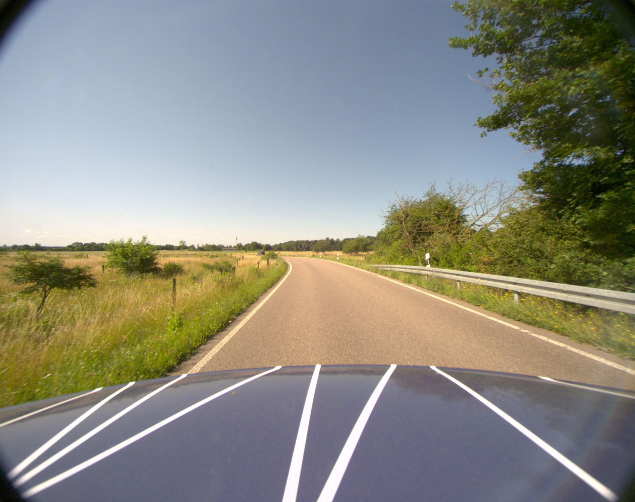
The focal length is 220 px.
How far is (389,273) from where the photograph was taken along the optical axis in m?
12.5

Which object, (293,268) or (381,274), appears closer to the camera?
(381,274)

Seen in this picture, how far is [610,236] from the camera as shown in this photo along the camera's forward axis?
16.2 ft

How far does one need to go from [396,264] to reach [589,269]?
11.5 meters

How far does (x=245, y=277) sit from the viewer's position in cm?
1271

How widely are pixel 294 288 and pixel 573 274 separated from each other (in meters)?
8.68

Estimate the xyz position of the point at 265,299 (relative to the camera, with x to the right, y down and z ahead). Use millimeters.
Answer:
(-1896, 1654, 8018)

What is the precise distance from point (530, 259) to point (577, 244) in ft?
4.86

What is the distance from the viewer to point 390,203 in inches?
697

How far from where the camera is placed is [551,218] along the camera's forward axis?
22.8 ft

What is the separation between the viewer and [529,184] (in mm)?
7127

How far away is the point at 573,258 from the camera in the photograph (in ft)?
18.5

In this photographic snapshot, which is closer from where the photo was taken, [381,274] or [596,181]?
[596,181]

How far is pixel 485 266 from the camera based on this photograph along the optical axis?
8872mm

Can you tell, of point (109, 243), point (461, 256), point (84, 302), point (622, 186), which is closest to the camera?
point (622, 186)

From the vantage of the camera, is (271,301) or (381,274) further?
(381,274)

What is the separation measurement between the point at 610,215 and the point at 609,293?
1.69 meters

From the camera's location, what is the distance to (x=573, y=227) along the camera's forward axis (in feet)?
20.0

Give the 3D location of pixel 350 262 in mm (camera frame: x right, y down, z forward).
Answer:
(3528, 1003, 24867)

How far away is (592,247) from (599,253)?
0.62ft

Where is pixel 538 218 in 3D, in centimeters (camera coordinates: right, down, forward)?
(783, -127, 796)

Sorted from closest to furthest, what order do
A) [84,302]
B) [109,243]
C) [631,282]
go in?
[631,282] < [84,302] < [109,243]

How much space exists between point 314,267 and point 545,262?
16231 mm
